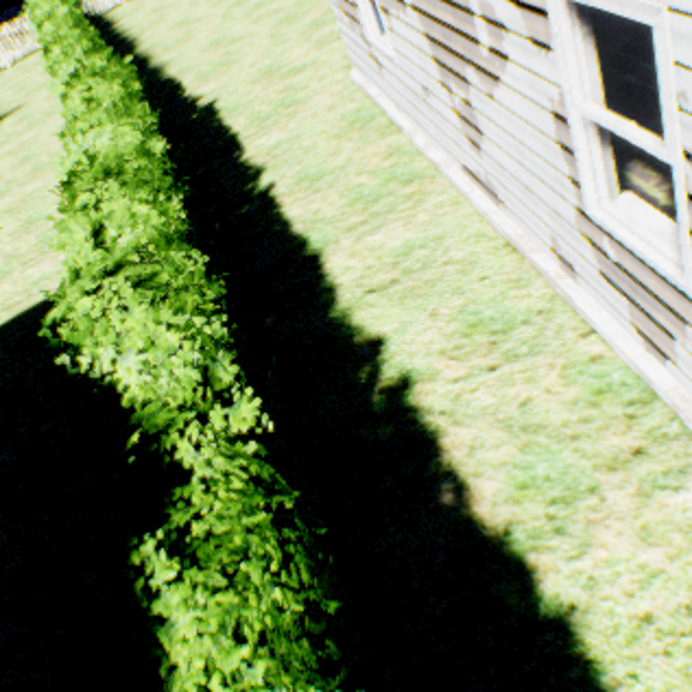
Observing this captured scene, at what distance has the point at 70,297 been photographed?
15.4ft

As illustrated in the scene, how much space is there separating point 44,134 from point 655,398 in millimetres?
15083

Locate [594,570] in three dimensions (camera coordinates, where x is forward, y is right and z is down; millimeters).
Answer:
(4213, 1350, 1231)

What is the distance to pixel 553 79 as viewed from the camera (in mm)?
4236

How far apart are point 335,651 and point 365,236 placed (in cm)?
530

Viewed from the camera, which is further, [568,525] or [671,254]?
[568,525]

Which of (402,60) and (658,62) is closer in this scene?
(658,62)

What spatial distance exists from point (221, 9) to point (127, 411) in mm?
17360

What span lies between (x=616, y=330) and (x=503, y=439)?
1108mm

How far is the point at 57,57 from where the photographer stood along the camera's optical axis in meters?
12.1

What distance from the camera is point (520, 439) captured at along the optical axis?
5.00m

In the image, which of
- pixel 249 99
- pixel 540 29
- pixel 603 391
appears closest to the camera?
pixel 540 29

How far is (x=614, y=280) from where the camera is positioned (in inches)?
191

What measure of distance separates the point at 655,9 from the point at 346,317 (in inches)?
158

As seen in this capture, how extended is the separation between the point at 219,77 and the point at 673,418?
38.3 feet

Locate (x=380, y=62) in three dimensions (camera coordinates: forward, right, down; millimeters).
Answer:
(8609, 401, -3571)

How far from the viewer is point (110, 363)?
4.05 metres

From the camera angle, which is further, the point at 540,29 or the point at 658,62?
the point at 540,29

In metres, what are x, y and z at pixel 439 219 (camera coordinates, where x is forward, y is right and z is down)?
(7.25, 0.92, -1.32)

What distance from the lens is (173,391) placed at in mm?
3779

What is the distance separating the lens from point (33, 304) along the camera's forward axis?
9.14 meters

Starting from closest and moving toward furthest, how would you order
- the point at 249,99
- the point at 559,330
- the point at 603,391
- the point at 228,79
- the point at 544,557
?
the point at 544,557, the point at 603,391, the point at 559,330, the point at 249,99, the point at 228,79

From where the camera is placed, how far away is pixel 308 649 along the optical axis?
8.83 feet
